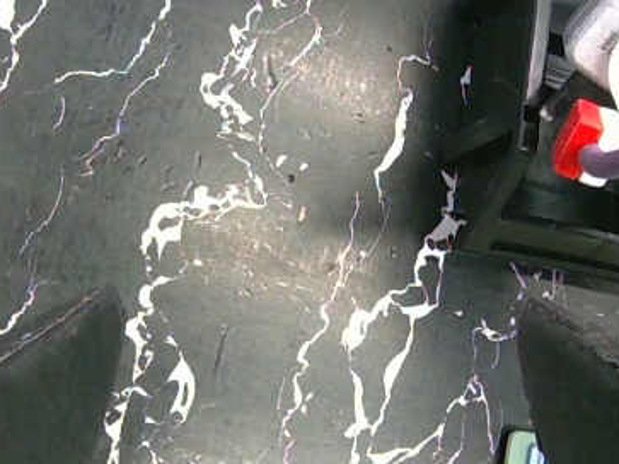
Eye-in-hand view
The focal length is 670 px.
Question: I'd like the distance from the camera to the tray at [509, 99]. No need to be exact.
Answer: 31 cm.

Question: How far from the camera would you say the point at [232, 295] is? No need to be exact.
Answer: 32 cm.

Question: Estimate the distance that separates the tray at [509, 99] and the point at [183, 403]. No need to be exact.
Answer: 21 cm.

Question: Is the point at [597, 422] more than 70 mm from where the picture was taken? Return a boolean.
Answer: True

